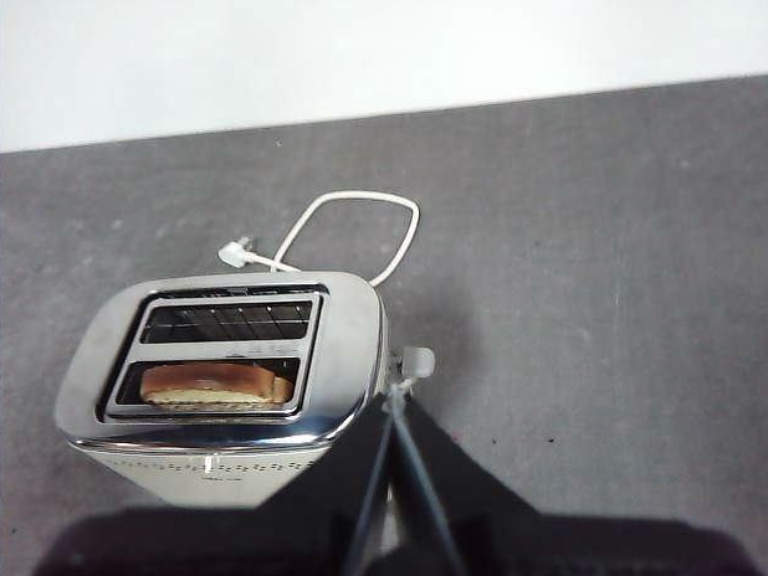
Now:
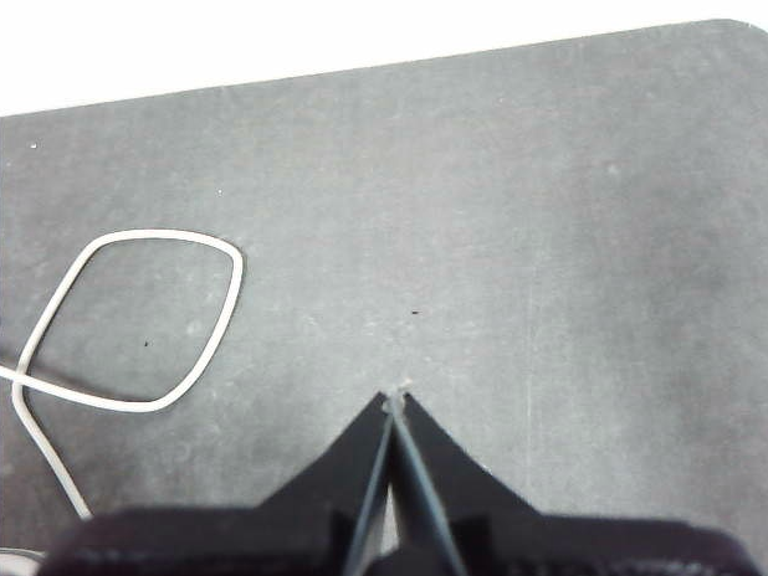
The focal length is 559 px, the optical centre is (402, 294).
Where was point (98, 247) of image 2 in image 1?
[323, 201]
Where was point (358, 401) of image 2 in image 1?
[496, 292]
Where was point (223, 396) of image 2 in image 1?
[405, 286]
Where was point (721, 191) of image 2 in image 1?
[763, 178]
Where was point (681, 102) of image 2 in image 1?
[736, 124]
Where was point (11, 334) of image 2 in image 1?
[266, 246]
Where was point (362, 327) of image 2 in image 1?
[499, 250]
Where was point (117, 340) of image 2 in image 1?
[336, 252]
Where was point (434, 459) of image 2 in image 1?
on the gripper
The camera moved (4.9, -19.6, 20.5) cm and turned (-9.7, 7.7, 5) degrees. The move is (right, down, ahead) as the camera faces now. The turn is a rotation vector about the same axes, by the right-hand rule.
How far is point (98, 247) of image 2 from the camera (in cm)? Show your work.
Match in image 1: (323, 201)
Lens distortion: small
With the camera's turn undone = (323, 201) rotated by (9.7, -7.7, -5) degrees = (226, 107)
Shift in y = 107 - 247 = -140 px
Pixels from centre = 107 - 294 = -187 px
Depth = (focal length * move down - pixels from centre * move ahead) / shift = (559 * (-19.6) - (-187) * 20.5) / (-140) = (-10956.4 - (-3833.5)) / (-140) = -7122.9 / (-140) = 50.9 cm
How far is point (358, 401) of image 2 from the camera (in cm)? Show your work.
Match in image 1: (496, 292)
Lens distortion: small
With the camera's turn undone = (496, 292) rotated by (9.7, -7.7, -5) degrees = (416, 192)
Shift in y = 192 - 401 = -209 px
Pixels from centre = 192 - 294 = -102 px
Depth = (focal length * move down - pixels from centre * move ahead) / shift = (559 * (-19.6) - (-102) * 20.5) / (-209) = (-10956.4 - (-2091)) / (-209) = -8865.4 / (-209) = 42.4 cm
